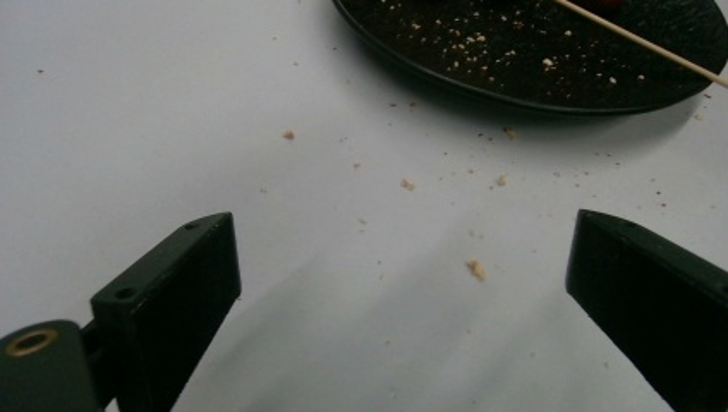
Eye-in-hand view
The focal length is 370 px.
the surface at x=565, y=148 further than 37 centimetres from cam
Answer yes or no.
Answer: No.
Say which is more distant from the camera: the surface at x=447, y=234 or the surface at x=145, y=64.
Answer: The surface at x=145, y=64.
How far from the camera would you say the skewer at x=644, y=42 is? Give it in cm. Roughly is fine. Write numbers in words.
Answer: Eighteen centimetres.
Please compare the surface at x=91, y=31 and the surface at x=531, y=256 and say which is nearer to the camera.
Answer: The surface at x=531, y=256.
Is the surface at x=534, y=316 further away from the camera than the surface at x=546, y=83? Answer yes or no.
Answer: No.
